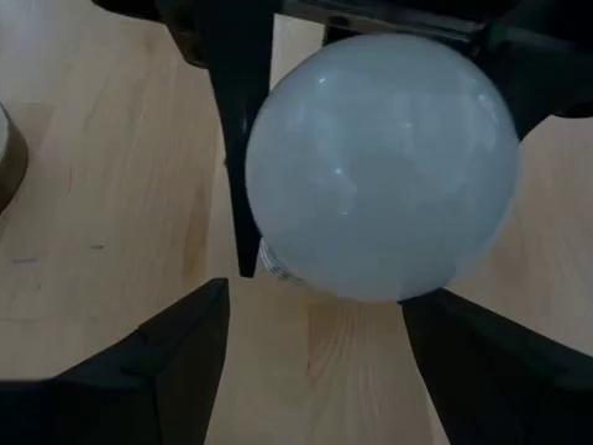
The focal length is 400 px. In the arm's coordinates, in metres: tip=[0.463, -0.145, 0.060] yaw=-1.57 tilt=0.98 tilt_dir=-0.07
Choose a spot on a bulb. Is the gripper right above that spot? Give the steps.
Bulb: at (383, 184)
Going straight down, the gripper lands at: (318, 296)
Offset right in the image ≈ 0.004 m
Offset up in the image ≈ -0.001 m
Image right, in the arm's axes = (cos(yaw), sin(yaw)) = (cos(-1.57), sin(-1.57)) = (0.001, -1.000)
Image up, in the arm's axes = (-sin(yaw), cos(yaw)) = (1.000, 0.001)
Move = offset right * image right + offset up * image up = 0.004 * (0.001, -1.000) + (-0.001) * (1.000, 0.001) = (-0.001, -0.004) m
Target = tip + move = (0.463, -0.145) + (-0.001, -0.004) = (0.462, -0.149) m
Distance to move = sqrt((-0.001)^2 + (-0.004)^2) = 0.004 m
Lined up (within 0.02 m)? 0.004 < 0.02, so yes
